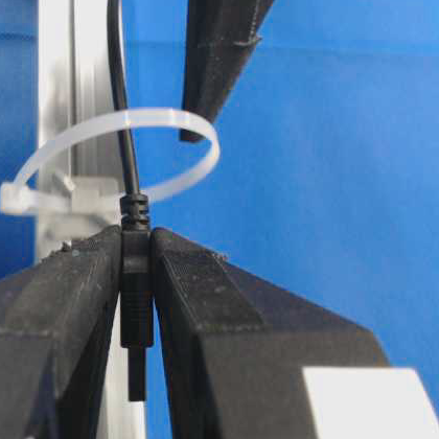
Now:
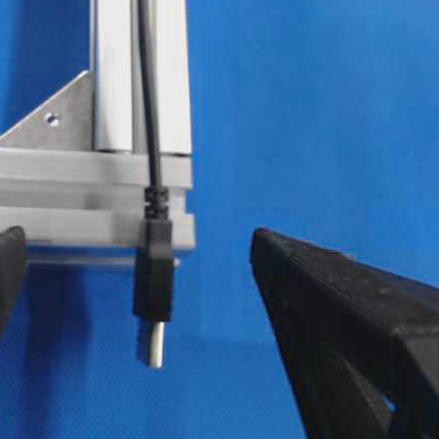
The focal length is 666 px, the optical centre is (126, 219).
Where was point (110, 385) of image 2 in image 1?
out of view
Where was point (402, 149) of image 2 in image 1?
out of view
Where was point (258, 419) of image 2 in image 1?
out of view
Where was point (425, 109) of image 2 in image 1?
out of view
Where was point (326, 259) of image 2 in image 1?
on the gripper
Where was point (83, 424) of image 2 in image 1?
out of view
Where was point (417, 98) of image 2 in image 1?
out of view
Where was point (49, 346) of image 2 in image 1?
out of view
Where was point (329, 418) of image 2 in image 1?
on the gripper
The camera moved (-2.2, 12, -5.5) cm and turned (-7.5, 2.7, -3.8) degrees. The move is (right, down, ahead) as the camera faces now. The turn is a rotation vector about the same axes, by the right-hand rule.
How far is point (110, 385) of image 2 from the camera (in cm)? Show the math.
In image 1: out of view, so can't triangulate
Depth by eye ≈ 18.9 cm
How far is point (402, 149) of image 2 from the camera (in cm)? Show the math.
In image 1: out of view, so can't triangulate
Depth by eye ≈ 23.9 cm
